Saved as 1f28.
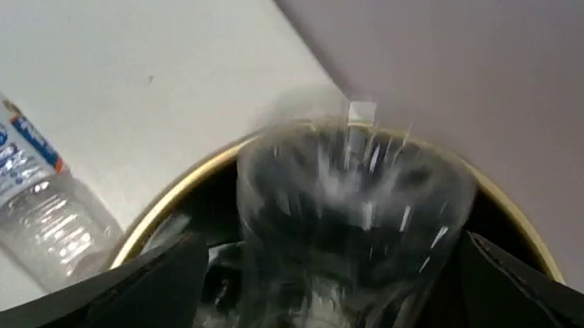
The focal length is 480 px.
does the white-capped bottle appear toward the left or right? Left
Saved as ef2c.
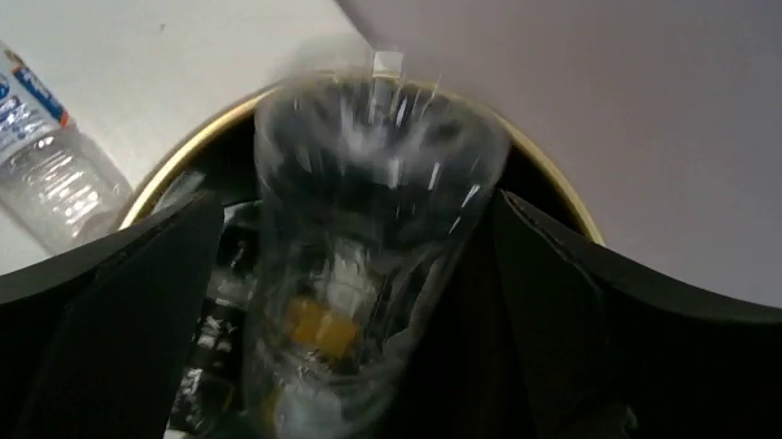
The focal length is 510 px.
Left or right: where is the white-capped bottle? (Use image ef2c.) Left
